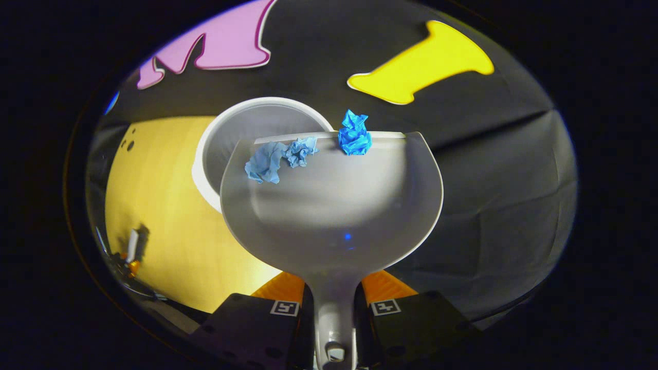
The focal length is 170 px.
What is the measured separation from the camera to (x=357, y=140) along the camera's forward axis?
0.17 m

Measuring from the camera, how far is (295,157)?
175 mm

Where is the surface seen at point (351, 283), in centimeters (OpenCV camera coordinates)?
(1.5, 7.4, 9.4)

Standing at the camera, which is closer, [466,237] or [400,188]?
[400,188]

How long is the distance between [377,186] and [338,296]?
12.8 centimetres

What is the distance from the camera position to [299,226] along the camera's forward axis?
15.6cm

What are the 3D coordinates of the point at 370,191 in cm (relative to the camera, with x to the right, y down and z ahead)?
(4.3, 0.3, 17.2)

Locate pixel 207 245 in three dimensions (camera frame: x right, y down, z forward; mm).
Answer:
(-299, 156, 297)

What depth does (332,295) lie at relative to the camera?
8.5cm

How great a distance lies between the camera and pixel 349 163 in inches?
7.03

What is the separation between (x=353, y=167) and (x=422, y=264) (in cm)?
71.4

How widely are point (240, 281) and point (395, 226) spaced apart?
420 mm

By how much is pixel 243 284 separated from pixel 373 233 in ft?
1.32

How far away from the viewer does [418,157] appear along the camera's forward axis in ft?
0.55

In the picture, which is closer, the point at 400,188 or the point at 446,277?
the point at 400,188

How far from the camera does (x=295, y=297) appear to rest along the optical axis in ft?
0.25

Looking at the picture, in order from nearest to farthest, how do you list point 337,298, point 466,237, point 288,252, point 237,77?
point 337,298 → point 288,252 → point 237,77 → point 466,237

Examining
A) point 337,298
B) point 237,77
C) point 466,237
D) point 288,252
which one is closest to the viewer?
point 337,298

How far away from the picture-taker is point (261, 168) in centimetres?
16.9

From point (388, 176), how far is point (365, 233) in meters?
0.07

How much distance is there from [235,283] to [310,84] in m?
0.57

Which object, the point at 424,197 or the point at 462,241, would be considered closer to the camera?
the point at 424,197

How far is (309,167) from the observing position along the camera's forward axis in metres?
0.18
